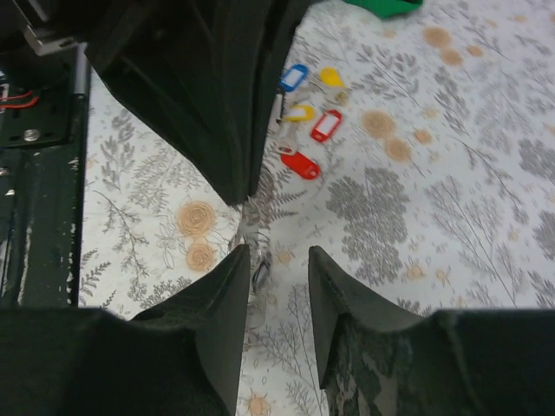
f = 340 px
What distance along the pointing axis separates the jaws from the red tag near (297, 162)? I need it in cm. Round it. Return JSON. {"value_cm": 20}
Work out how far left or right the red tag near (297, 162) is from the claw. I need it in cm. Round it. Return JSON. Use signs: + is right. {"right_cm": 2}
